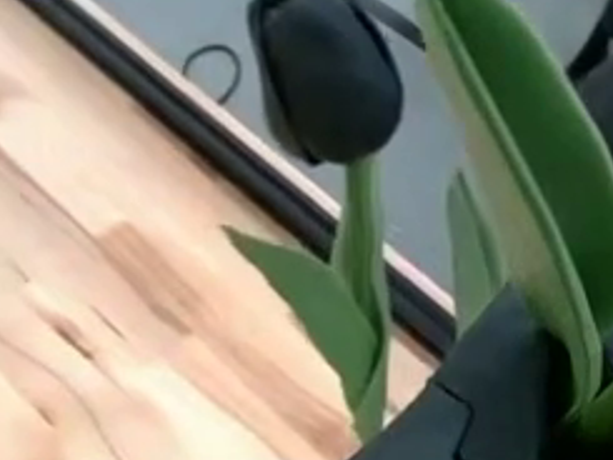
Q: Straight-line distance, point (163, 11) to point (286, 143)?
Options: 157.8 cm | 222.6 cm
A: 222.6 cm
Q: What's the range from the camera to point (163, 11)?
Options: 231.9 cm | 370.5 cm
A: 231.9 cm
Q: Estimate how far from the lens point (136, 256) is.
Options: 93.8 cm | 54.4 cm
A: 54.4 cm
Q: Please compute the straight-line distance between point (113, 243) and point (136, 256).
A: 1.7 cm
